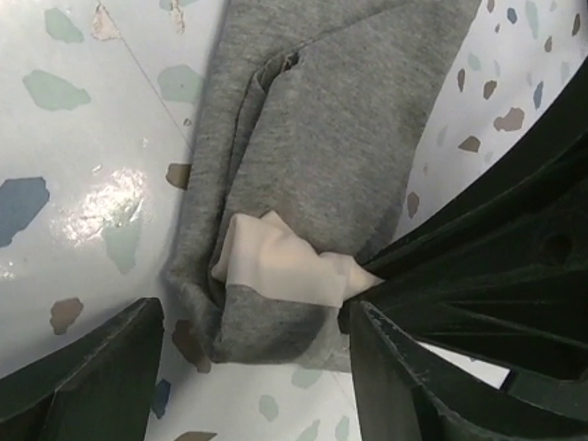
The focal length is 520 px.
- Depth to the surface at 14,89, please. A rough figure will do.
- Close to 12 centimetres.
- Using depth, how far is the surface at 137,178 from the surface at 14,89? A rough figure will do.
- They're about 4 centimetres apart.
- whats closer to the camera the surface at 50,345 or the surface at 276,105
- Should be the surface at 50,345.
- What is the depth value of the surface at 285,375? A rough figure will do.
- Roughly 19 centimetres from the viewpoint.
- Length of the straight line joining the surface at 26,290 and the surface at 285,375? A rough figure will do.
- Estimated: 10 centimetres.
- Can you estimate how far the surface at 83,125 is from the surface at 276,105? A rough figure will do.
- Looks like 6 centimetres.
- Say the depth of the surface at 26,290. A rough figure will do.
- Approximately 13 centimetres.
